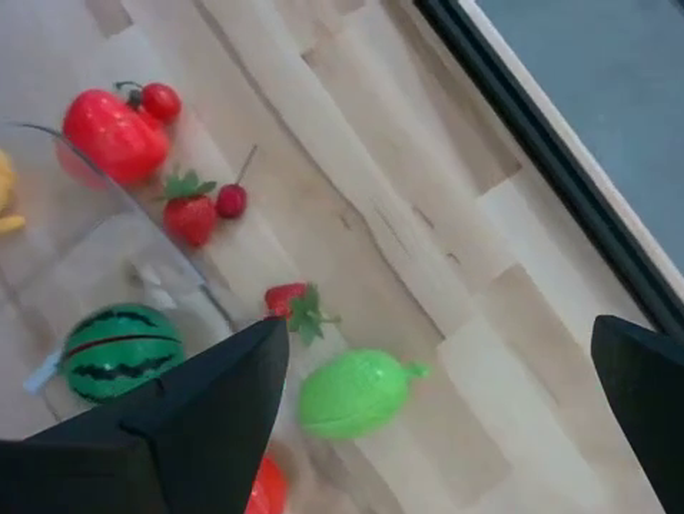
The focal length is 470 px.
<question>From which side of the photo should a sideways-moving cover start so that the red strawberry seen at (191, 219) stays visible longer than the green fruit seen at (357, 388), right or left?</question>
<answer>right</answer>
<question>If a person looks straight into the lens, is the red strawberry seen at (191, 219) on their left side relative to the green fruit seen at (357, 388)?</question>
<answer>no</answer>
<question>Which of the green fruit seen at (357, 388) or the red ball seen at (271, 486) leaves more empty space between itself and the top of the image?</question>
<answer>the red ball</answer>
